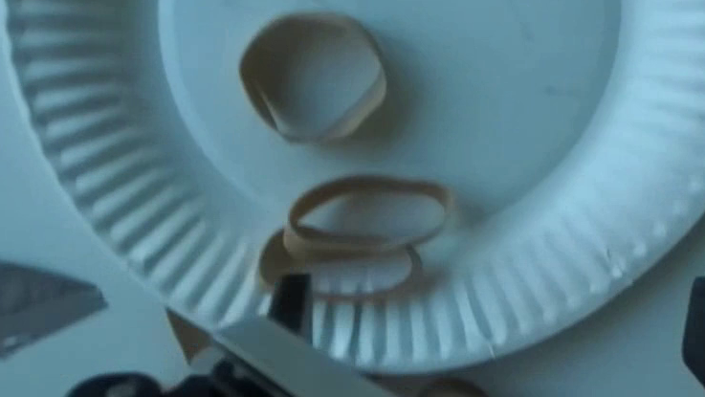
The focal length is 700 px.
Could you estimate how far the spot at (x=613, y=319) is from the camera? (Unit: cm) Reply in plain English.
Seen from the camera, the spot at (x=613, y=319) lies at a depth of 24.8 centimeters.
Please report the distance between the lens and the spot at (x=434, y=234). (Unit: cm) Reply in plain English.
The estimated depth of the spot at (x=434, y=234) from the camera is 23.5 centimeters.
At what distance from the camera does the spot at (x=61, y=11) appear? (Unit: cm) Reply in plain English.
The spot at (x=61, y=11) lies at roughly 21.1 centimeters from the camera.
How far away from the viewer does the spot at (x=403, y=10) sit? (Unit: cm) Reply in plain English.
The camera is separated from the spot at (x=403, y=10) by 21.5 centimeters.
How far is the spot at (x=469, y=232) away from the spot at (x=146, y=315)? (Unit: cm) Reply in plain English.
In the real scene, the spot at (x=469, y=232) and the spot at (x=146, y=315) are separated by 11.5 centimeters, point to point.
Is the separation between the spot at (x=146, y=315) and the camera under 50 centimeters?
Yep
